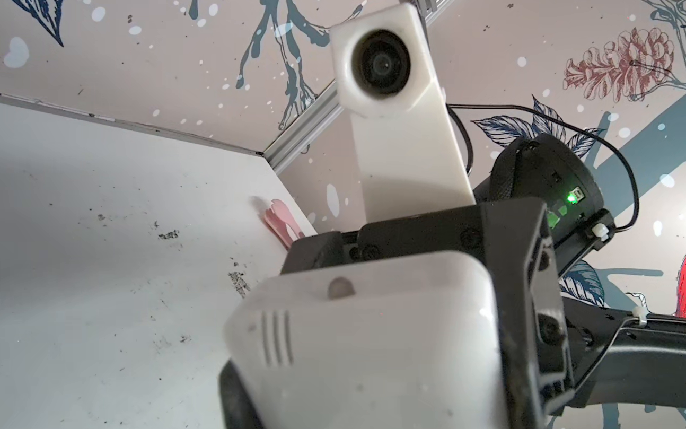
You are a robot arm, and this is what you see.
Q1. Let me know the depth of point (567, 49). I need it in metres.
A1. Maybe 0.600 m.

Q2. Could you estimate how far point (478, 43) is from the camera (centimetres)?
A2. That's 65.7 cm.

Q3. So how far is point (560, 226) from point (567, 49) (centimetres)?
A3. They're about 56.7 cm apart.

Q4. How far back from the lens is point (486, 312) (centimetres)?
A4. Looks like 5.9 cm.

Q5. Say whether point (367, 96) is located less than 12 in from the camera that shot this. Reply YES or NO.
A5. YES

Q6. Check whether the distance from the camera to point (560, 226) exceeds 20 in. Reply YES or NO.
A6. NO

